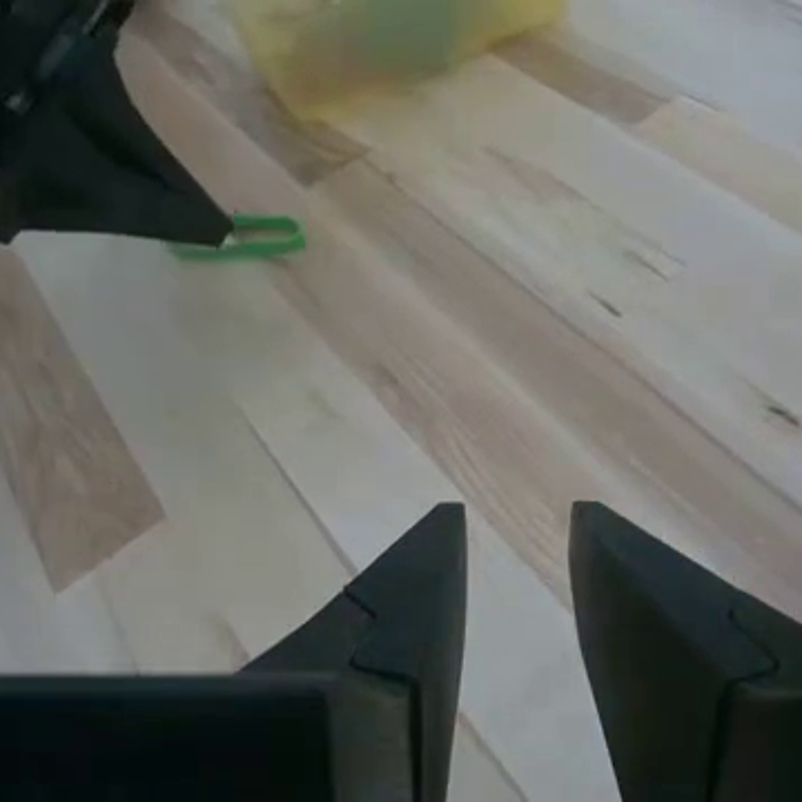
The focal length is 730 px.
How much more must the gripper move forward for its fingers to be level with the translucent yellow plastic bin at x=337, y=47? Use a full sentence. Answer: Looking down the gripper's axis, the fingertips are behind the translucent yellow plastic bin at x=337, y=47 by 30.6 centimeters.
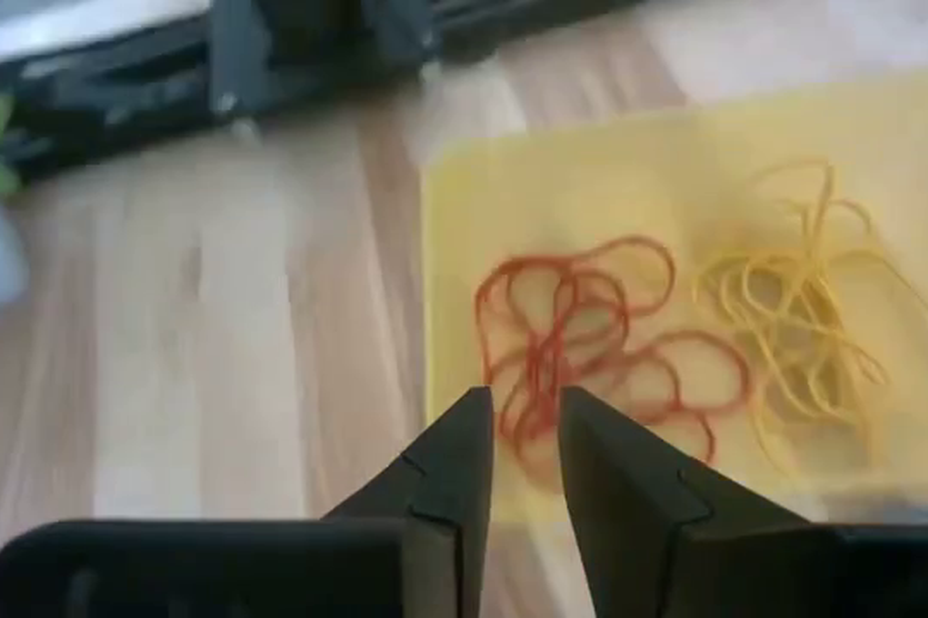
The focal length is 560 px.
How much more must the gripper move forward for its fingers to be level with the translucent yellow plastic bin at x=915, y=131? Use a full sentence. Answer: Looking down the gripper's axis, the fingertips are behind the translucent yellow plastic bin at x=915, y=131 by 16.3 centimeters.
